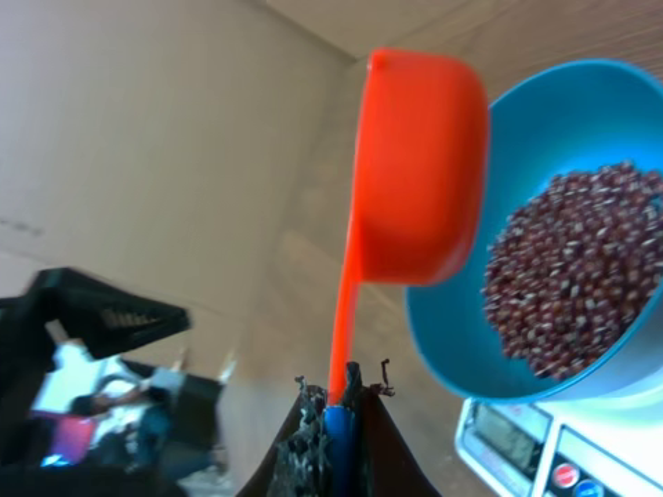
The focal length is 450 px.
Query: Please tell me whether the point at (503, 347) or the point at (216, 166) is farther from the camera.
Result: the point at (216, 166)
Query: How do the point at (242, 188) and the point at (564, 405) compare, which is closer to the camera?
Result: the point at (564, 405)
Query: Does the point at (133, 193) lie beyond 40 centimeters of the camera?
Result: yes
